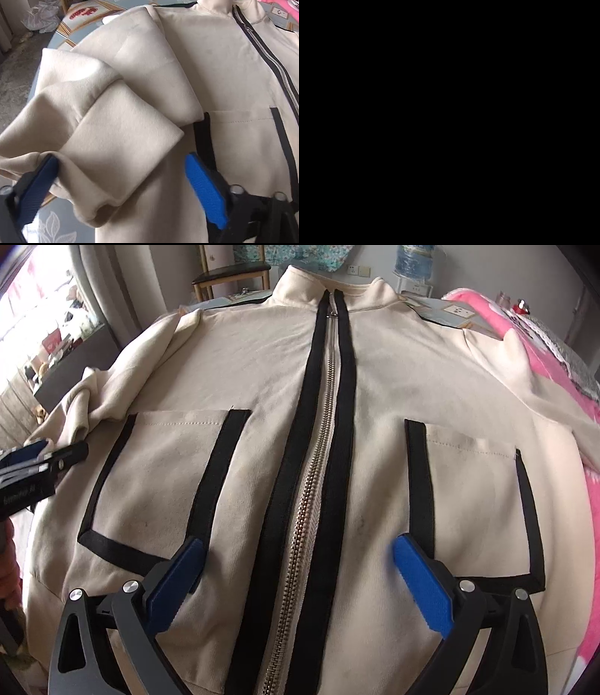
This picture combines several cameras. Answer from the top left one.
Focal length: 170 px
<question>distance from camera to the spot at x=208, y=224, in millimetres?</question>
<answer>113 mm</answer>
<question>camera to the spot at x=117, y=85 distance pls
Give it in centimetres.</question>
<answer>12.5 cm</answer>
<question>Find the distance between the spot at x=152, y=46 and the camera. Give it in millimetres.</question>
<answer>171 mm</answer>
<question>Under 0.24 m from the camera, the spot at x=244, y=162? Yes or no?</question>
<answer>yes</answer>
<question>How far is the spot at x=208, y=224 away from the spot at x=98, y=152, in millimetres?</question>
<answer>102 mm</answer>
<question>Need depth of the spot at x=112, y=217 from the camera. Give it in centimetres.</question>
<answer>10.8 cm</answer>
